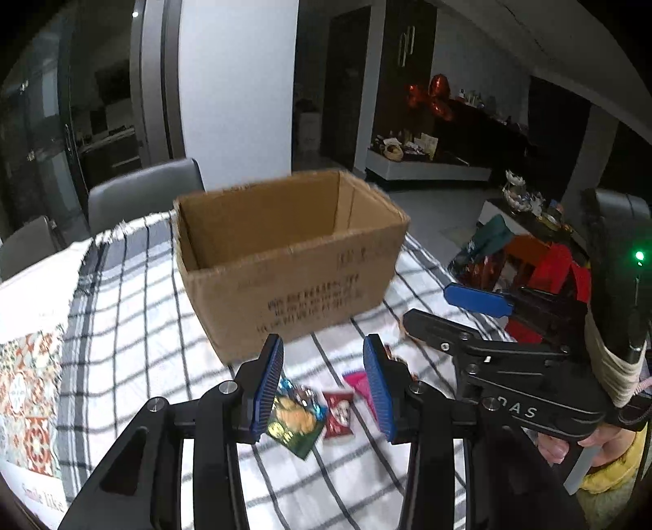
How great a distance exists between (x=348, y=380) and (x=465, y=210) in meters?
2.68

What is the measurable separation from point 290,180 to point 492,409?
32.1 cm

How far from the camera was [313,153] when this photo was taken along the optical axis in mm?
3249

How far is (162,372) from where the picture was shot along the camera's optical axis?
9.99 inches

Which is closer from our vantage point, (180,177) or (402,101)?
(180,177)

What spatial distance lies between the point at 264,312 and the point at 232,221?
0.14 meters

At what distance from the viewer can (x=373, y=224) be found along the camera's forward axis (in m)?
0.32

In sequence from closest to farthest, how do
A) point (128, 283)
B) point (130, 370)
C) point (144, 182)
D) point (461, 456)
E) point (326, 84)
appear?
point (461, 456) < point (130, 370) < point (128, 283) < point (144, 182) < point (326, 84)

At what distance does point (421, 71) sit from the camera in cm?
179.3

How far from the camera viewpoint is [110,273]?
0.37 meters

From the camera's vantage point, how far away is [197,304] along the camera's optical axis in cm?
19.0

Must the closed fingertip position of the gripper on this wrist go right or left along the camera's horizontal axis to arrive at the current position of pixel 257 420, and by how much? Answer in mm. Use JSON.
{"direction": "left", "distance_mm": 22}

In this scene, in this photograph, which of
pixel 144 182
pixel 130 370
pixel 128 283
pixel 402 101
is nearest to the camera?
pixel 130 370

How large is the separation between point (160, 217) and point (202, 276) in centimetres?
48.7

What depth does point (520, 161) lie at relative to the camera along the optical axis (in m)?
2.86

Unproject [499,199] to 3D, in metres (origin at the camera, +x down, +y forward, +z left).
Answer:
(-0.668, 1.685, -1.523)

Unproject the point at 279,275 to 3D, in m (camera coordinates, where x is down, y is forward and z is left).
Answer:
(-0.001, 0.212, 0.037)

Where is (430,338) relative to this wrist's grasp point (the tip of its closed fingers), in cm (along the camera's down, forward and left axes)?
(0.2, 0.6, -6.5)

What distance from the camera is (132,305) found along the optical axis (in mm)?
321

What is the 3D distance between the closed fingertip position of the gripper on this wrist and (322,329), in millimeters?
194

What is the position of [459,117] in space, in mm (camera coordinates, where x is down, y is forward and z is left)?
(-1894, 2198, -1623)

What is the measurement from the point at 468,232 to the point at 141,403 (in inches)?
94.51

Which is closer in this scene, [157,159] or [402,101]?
[157,159]

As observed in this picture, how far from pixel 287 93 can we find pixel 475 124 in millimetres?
2674

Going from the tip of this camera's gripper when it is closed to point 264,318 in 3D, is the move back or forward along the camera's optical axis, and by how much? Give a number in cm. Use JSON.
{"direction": "forward", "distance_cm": 11.4}

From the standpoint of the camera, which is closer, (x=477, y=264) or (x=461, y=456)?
(x=461, y=456)

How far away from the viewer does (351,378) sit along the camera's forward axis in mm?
274
